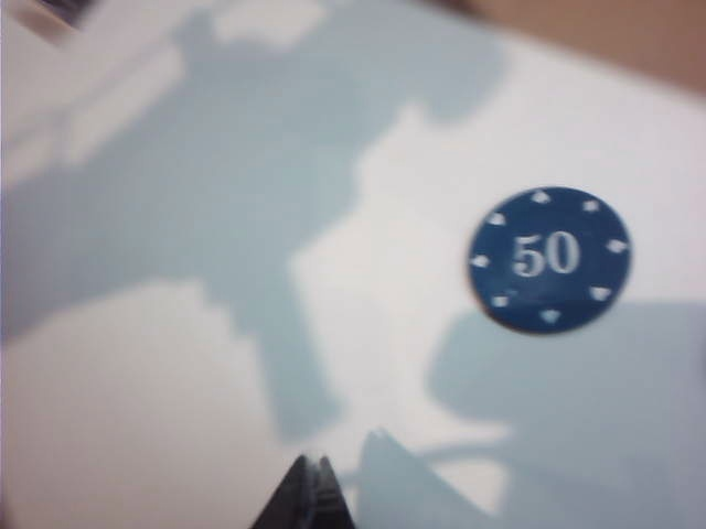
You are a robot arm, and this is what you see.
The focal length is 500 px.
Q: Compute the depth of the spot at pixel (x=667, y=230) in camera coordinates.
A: 0.122 m
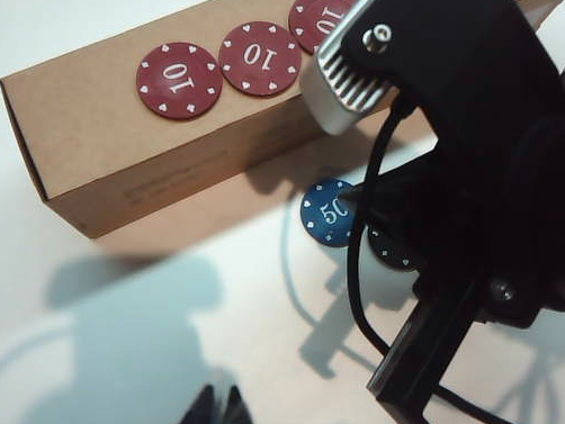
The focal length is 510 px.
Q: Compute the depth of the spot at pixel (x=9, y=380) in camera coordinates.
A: 0.257 m
